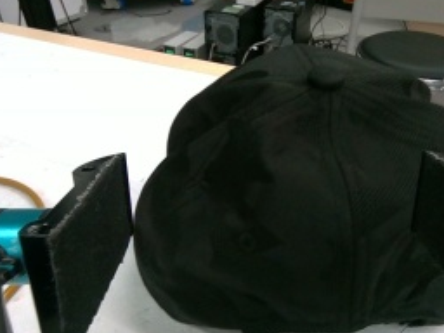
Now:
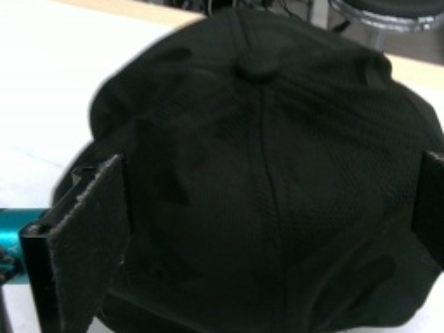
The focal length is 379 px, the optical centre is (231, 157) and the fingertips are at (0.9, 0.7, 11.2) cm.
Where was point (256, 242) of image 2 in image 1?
[330, 214]
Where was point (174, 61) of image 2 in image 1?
[253, 78]
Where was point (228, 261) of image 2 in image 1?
[305, 232]
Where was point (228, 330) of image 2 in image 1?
[301, 302]
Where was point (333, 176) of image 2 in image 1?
[393, 166]
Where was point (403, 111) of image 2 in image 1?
out of view
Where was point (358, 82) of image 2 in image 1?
[406, 96]
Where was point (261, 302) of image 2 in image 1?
[332, 274]
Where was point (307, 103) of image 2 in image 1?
[367, 108]
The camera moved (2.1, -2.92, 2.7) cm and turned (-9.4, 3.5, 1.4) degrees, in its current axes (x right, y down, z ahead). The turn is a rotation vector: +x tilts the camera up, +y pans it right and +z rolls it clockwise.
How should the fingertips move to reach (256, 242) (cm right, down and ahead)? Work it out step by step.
In image 1: (330, 214)
Lens distortion: small
Corrected for the turn = (330, 214) rotated by (9.4, -3.5, -1.4) degrees = (305, 149)
Parallax in y = 149 − 242 = -93 px
Pixels from centre = 149 − 157 = -8 px
Depth = (focal length × move down − pixels from centre × move ahead) ÷ parallax = (379 × (-2.92) − (-8) × 2.7) ÷ (-93) = (-1106.68 − (-21.6)) ÷ (-93) = -1085.08 ÷ (-93) = 11.7 cm
Right of the camera = (x − centre x) × depth ÷ focal length = (256 − 231) × 11.7 ÷ 379 = 0.8 cm
Down from the camera = (y − centre y) × depth ÷ focal length = (242 − 157) × 11.7 ÷ 379 = 2.6 cm
From the fingertips = (right, down, depth) − fingertips = (0.8, 2.6, 11.7) − (0.9, 0.7, 11.2) = (-0.1, 1.9, 0.5) cm
If I closed now, would that point be between the fingertips? no
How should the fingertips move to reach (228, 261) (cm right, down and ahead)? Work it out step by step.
In image 1: (305, 232)
Lens distortion: small
Corrected for the turn = (305, 232) rotated by (9.4, -3.5, -1.4) degrees = (281, 167)
Parallax in y = 167 − 261 = -94 px
Pixels from centre = 167 − 157 = 10 px
Depth = (focal length × move down − pixels from centre × move ahead) ÷ parallax = (379 × (-2.92) − 10 × 2.7) ÷ (-94) = (-1106.68 − 27) ÷ (-94) = -1133.68 ÷ (-94) = 12.1 cm
Right of the camera = (x − centre x) × depth ÷ focal length = (228 − 231) × 12.1 ÷ 379 = -0.1 cm
Down from the camera = (y − centre y) × depth ÷ focal length = (261 − 157) × 12.1 ÷ 379 = 3.3 cm
From the fingertips = (right, down, depth) − fingertips = (-0.1, 3.3, 12.1) − (0.9, 0.7, 11.2) = (-1.0, 2.6, 0.9) cm
If I closed now, would that point be between the fingertips? no
